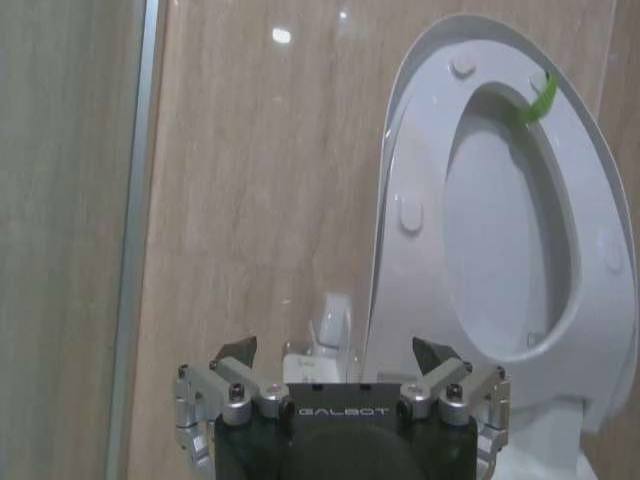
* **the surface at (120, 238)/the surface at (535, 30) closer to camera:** surface at (120, 238)
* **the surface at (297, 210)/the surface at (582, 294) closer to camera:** surface at (582, 294)
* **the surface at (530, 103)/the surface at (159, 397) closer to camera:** surface at (530, 103)
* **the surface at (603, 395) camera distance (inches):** 18.3
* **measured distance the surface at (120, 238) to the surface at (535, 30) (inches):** 40.4
